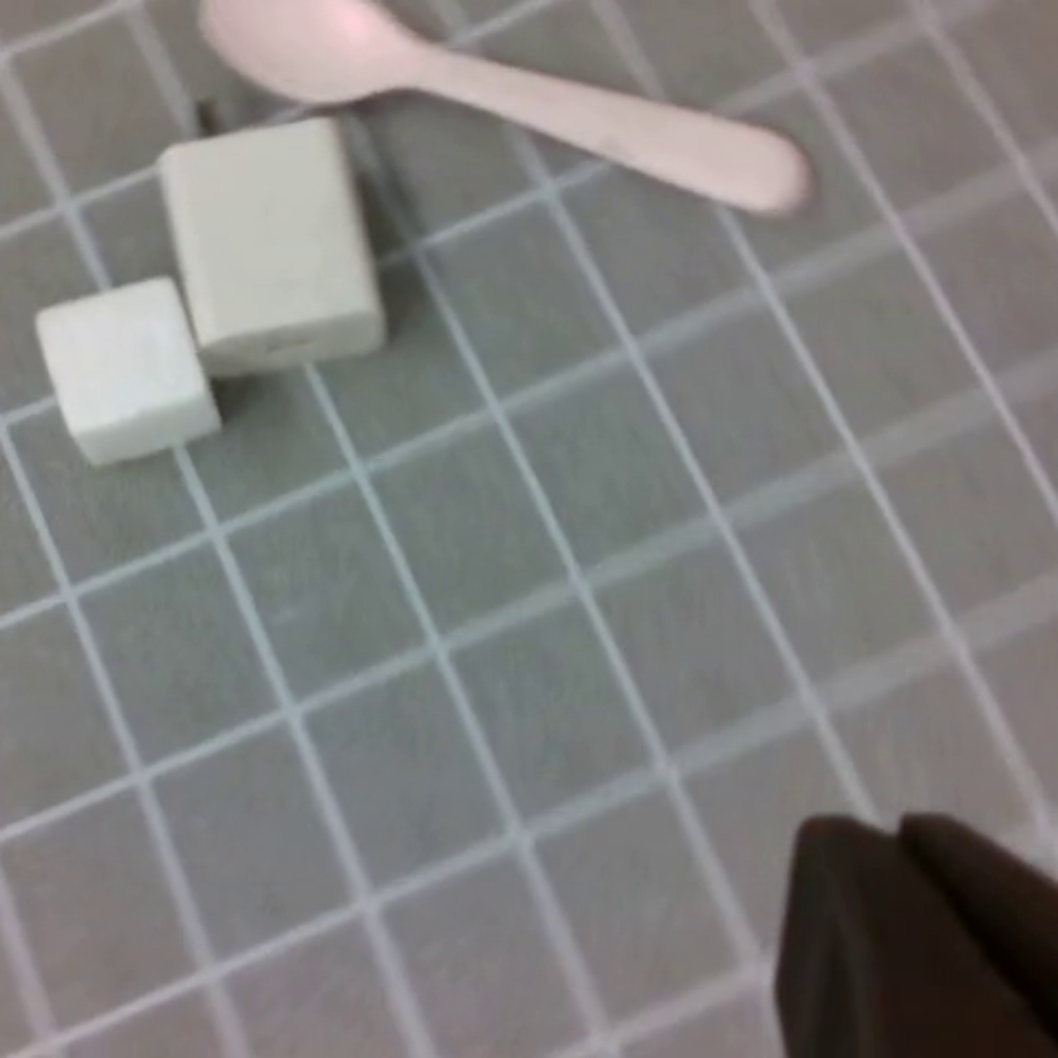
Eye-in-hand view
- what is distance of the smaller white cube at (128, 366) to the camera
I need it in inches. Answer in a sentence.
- Seen from the camera, the smaller white cube at (128, 366) lies at a depth of 13 in.
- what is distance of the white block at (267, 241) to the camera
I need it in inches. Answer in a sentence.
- Seen from the camera, the white block at (267, 241) lies at a depth of 13 in.
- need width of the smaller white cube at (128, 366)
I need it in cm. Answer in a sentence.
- Side to side, the width of the smaller white cube at (128, 366) is about 3 cm.
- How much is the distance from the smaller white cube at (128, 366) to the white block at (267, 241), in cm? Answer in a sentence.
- Between the smaller white cube at (128, 366) and the white block at (267, 241), the distance is 5 cm.
